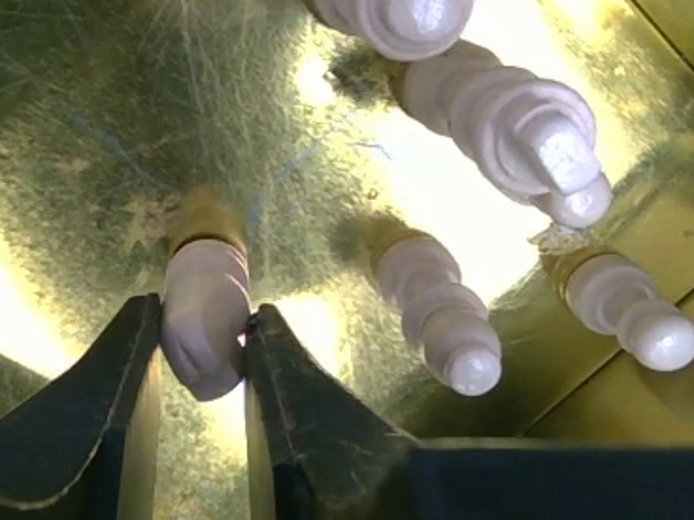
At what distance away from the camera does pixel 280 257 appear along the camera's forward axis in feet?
0.556

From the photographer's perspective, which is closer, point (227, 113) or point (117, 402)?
point (117, 402)

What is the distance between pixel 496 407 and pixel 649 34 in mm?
84

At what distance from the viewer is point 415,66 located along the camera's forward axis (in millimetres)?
153

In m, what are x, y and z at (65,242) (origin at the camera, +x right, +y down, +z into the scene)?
(-0.058, -0.004, 0.161)

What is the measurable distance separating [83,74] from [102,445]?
0.092 meters

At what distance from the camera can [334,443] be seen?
8.3 centimetres

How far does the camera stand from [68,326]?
0.168 meters

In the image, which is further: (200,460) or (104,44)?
(200,460)

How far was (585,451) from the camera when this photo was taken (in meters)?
0.037

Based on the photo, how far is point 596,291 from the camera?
171 mm

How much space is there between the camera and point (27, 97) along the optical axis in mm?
148

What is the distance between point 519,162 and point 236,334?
0.177ft

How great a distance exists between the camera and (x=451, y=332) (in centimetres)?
13.9

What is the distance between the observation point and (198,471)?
0.186m

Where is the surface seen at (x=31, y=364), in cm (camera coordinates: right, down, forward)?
(-6.8, 2.3, 17.0)

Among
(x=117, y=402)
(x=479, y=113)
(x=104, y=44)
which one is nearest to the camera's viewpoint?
(x=117, y=402)

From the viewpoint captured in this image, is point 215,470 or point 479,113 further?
point 215,470

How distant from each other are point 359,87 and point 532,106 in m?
0.054

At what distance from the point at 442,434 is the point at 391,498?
6.25 inches

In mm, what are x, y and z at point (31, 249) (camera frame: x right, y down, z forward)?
(-65, -2, 160)

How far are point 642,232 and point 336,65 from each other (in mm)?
73

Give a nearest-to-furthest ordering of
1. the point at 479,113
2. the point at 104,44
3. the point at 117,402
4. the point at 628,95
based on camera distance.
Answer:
the point at 117,402
the point at 479,113
the point at 104,44
the point at 628,95
